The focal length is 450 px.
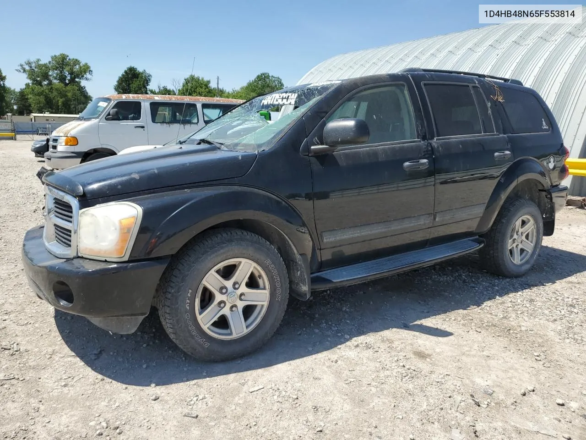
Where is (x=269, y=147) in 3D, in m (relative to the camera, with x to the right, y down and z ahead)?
(-0.16, -0.49, 3.01)

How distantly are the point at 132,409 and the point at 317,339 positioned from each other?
4.31 feet

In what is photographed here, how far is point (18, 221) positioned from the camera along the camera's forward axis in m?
6.45

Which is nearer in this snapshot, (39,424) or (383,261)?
(39,424)

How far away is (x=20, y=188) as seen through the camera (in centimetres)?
953

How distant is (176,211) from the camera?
2.54 m

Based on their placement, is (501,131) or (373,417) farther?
(501,131)

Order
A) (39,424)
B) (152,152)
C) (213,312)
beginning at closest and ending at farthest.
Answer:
1. (39,424)
2. (213,312)
3. (152,152)

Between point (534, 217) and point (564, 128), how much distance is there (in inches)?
250

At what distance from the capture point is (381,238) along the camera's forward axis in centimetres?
346

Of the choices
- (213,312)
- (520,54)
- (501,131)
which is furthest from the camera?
(520,54)

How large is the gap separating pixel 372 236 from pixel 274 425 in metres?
1.62

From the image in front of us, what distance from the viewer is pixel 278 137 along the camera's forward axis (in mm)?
3076

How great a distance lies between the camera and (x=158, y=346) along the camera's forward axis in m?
3.02

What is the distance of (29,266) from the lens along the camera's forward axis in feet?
9.02

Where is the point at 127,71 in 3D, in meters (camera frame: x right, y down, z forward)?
(-26.64, -23.91, 71.94)

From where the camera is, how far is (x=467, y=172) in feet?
12.6

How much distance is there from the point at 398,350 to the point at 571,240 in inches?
174

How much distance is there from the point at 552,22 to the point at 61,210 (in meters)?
14.3

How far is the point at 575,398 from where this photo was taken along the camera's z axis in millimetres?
2543

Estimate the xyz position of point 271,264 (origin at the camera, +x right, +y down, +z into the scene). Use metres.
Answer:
(-0.14, 0.29, 2.90)

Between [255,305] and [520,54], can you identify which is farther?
[520,54]

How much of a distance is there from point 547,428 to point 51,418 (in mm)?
2542
